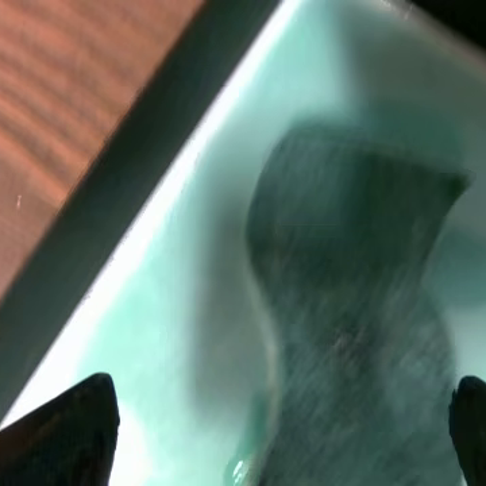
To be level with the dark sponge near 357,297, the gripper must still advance 37 millimetres.
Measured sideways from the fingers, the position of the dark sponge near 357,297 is 21 millimetres right.
